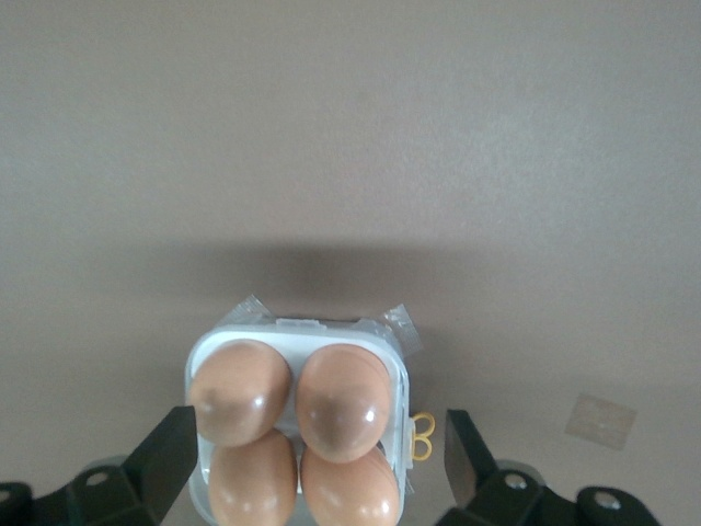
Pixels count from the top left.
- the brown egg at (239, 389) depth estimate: 0.176 metres
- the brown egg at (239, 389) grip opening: 0.041 metres
